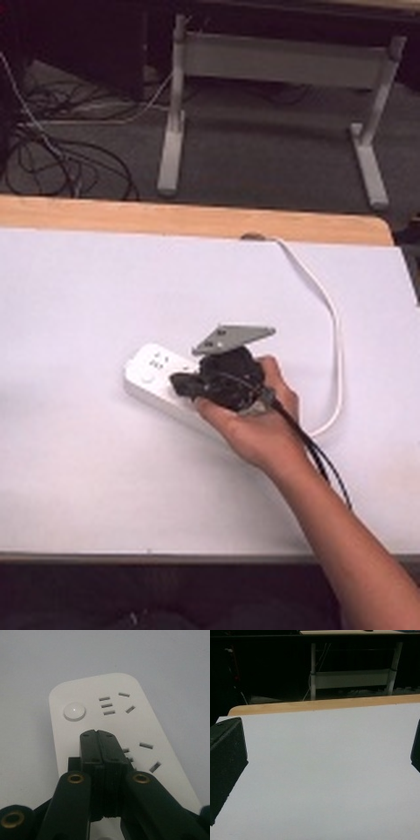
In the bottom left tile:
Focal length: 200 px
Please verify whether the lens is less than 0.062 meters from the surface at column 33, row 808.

No.

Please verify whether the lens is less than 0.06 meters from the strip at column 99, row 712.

No.

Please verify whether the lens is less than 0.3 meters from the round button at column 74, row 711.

Yes.

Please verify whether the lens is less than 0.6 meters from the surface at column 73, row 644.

Yes.

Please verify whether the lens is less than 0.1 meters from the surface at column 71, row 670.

No.

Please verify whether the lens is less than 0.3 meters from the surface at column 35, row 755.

Yes.

